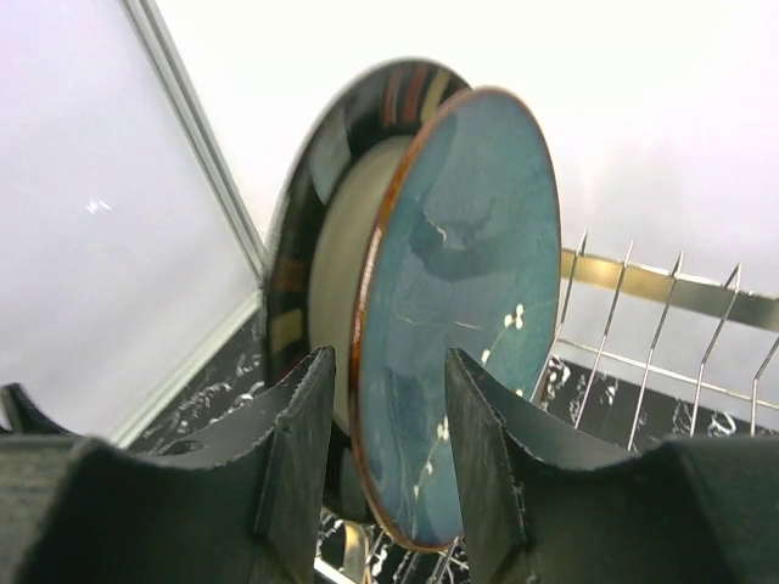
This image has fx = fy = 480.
In the gripper's forward direction, the gap from the tips to the dark plate at column 387, row 102 measures 4.1 inches.
The fingertips would come level with the dish rack at column 718, row 304 after a forward move of 4.3 inches.
The approach-axis offset between the TCP and the blue plate at column 460, row 274 is 2.6 inches.
